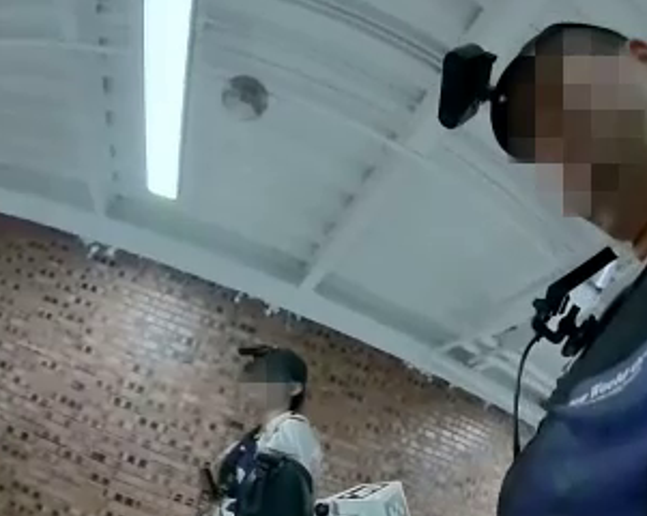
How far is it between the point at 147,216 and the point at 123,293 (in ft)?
2.403

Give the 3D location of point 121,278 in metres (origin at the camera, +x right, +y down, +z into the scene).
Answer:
(-1.400, 0.079, 2.025)

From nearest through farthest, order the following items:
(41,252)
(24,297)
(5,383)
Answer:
(5,383) < (24,297) < (41,252)

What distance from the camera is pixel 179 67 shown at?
124.2 centimetres

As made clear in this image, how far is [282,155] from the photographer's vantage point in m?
2.062

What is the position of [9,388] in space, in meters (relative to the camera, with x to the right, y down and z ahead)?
(-1.872, 0.699, 1.238)

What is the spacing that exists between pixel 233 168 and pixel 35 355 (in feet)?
5.954

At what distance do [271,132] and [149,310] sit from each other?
54.69 inches

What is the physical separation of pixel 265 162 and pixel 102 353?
1625 mm

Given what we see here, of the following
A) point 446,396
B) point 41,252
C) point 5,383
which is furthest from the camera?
point 446,396

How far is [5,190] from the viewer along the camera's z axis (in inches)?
77.68

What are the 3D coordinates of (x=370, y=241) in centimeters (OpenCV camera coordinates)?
(33.3, -11.6, 249.4)

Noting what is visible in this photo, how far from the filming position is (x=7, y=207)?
6.200 ft

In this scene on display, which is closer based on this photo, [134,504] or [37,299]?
[134,504]

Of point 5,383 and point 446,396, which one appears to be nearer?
point 5,383

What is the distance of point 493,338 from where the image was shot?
2547 millimetres

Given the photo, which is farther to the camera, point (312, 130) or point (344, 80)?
point (312, 130)

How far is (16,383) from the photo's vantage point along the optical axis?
4.185 feet

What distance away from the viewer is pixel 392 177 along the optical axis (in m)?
1.889

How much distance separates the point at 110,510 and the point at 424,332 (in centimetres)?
284.5

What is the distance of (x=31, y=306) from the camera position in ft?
5.226

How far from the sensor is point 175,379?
5.940 feet

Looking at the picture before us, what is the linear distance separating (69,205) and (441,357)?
333.8 cm
